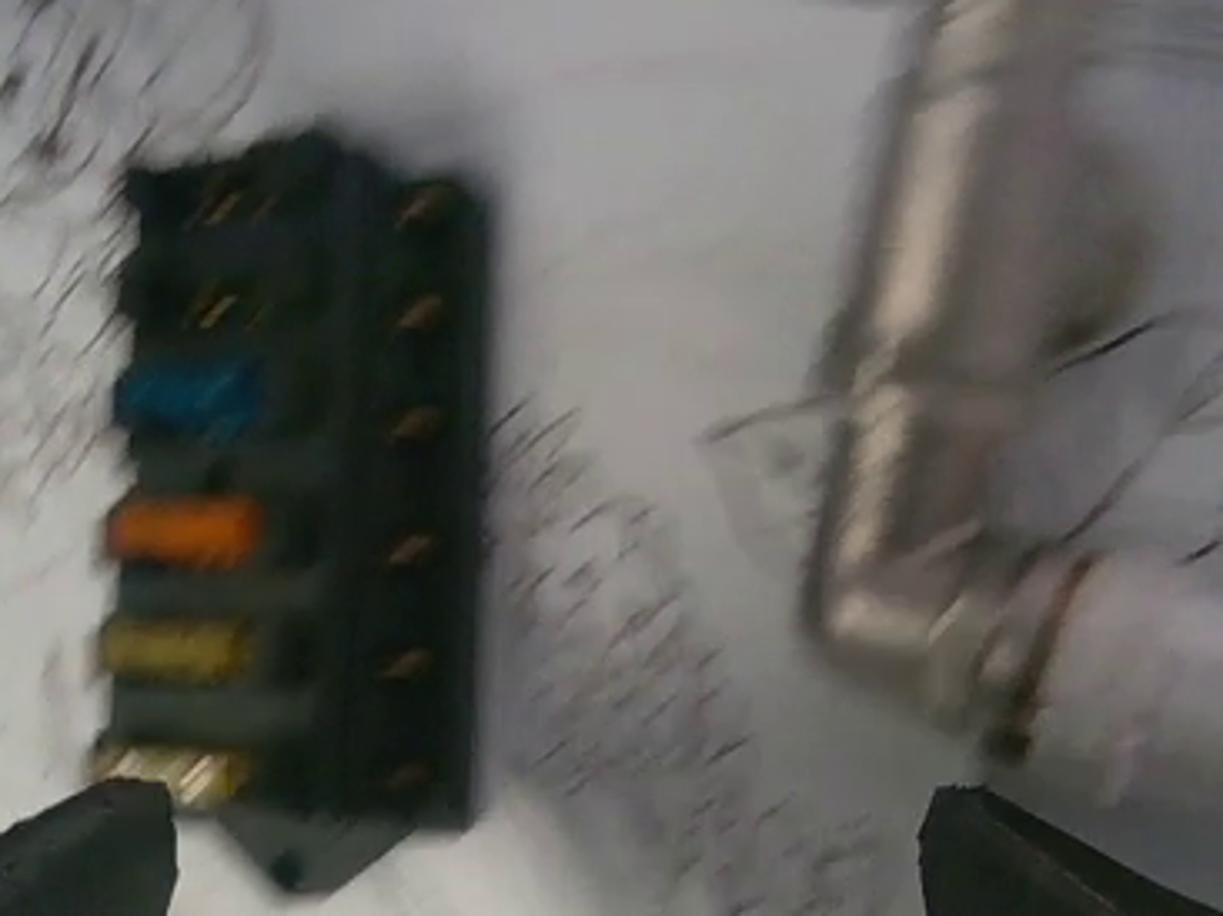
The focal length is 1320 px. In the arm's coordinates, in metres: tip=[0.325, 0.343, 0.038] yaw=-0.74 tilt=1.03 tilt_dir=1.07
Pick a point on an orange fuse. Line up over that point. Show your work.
Orange fuse: at (208, 533)
Spot straight below the gripper: (609, 813)
Error right in the image ≈ -0.039 m
Error up in the image ≈ 0.034 m
Image right, in the arm's axes = (cos(yaw), sin(yaw)) = (cos(-0.74), sin(-0.74)) = (0.738, -0.674)
Image up, in the arm's axes = (-sin(yaw), cos(yaw)) = (0.674, 0.738)
Move = error right × image right + error up × image up = -0.039 × (0.738, -0.674) + 0.034 × (0.674, 0.738) = (-0.006, 0.051) m
Target = tip + move = (0.325, 0.343) + (-0.006, 0.051) = (0.319, 0.394) m
Distance to move = √((-0.006)² + 0.051²) = 0.051 m
Already lined up (within 0.02 m)? 0.051 ≥ 0.02, so no
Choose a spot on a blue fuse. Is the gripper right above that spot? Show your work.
Blue fuse: at (195, 399)
Spot straight below the gripper: (609, 813)
Error right in the image ≈ -0.043 m
Error up in the image ≈ 0.052 m
Image right, in the arm's axes = (cos(yaw), sin(yaw)) = (cos(-0.74), sin(-0.74)) = (0.738, -0.674)
Image up, in the arm's axes = (-sin(yaw), cos(yaw)) = (0.674, 0.738)
Move = error right × image right + error up × image up = -0.043 × (0.738, -0.674) + 0.052 × (0.674, 0.738) = (0.003, 0.067) m
Target = tip + move = (0.325, 0.343) + (0.003, 0.067) = (0.328, 0.410) m
Distance to move = √(0.003² + 0.067²) = 0.067 m
Lined up (within 0.02 m)? 0.067 ≥ 0.02, so no
